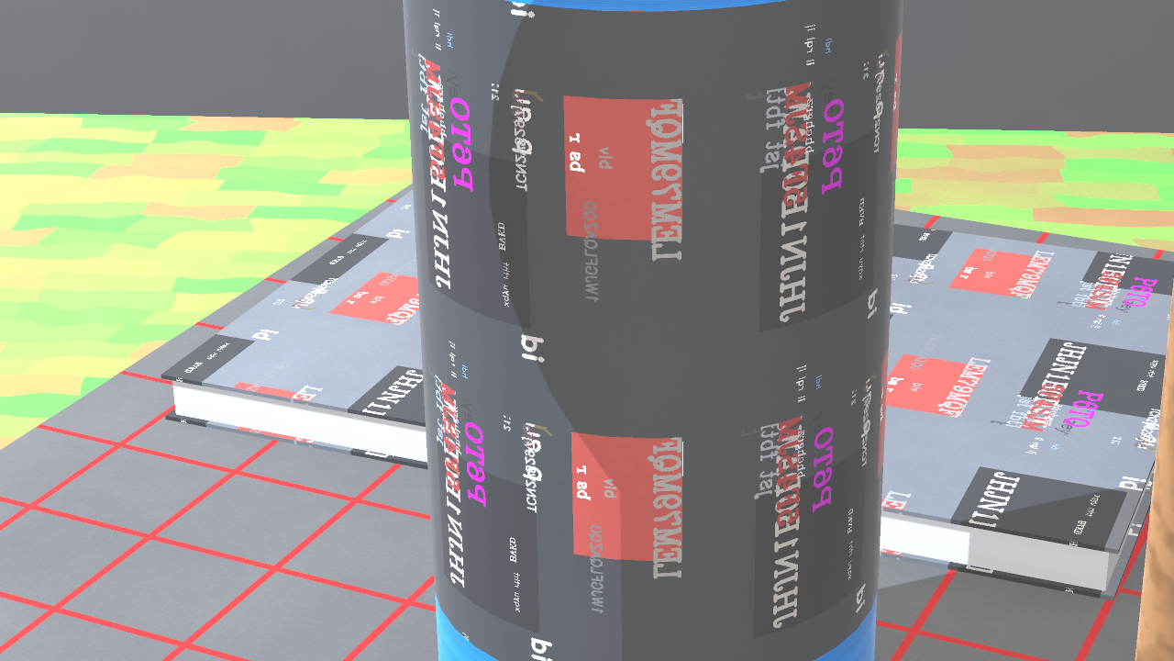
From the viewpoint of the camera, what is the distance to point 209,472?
0.499m

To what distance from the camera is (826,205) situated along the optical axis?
32.0 cm

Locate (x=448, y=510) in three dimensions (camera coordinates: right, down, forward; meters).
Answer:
(-0.022, 0.029, 0.353)

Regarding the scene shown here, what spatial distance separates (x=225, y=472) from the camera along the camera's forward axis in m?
0.498

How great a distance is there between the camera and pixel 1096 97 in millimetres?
894

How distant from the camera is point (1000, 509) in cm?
45.3

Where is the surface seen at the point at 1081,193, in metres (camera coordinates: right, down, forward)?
(0.146, -0.040, 0.649)

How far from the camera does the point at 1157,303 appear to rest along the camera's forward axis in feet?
1.790

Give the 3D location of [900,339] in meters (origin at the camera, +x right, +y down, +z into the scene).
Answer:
(0.075, 0.002, 0.529)

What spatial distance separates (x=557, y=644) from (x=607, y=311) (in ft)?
0.194

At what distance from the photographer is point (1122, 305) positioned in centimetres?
54.5

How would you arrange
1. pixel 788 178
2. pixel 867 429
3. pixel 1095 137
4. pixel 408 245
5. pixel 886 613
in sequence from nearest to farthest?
pixel 788 178 < pixel 867 429 < pixel 886 613 < pixel 408 245 < pixel 1095 137

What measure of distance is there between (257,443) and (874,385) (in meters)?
0.206

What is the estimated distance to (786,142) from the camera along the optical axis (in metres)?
0.311

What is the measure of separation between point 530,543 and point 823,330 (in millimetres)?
56

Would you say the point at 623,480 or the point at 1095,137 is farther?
the point at 1095,137

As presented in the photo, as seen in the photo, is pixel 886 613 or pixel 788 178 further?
pixel 886 613

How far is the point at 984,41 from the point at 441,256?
1.949 ft

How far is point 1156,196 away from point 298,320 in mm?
262

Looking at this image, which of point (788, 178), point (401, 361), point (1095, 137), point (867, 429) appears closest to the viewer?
point (788, 178)

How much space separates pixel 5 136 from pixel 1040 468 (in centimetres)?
38.5

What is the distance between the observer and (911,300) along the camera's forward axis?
550mm

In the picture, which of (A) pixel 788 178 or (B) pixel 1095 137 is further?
(B) pixel 1095 137
